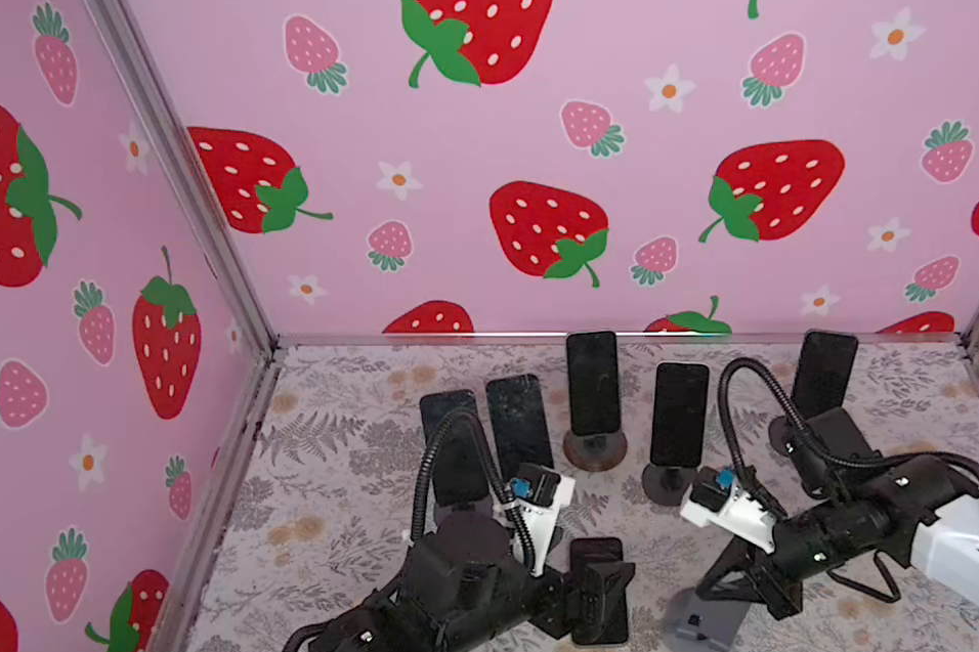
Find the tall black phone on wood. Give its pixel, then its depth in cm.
(594, 392), 100.8 cm
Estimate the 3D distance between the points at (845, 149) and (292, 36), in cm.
72.6
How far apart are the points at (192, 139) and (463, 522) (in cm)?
73.7
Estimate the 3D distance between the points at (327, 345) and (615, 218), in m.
0.52
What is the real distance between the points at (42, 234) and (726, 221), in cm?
84.5
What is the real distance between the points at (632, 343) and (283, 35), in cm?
65.1
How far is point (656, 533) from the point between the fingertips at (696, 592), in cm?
24.2
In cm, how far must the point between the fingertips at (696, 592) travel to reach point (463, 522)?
29.3
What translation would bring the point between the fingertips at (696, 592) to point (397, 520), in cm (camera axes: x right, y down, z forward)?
-36.9, -3.5, 25.9
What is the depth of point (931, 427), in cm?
112.8
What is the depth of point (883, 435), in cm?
111.1
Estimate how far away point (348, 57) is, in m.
0.92
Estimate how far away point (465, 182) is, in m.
1.06
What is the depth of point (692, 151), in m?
1.02
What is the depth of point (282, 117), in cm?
96.8
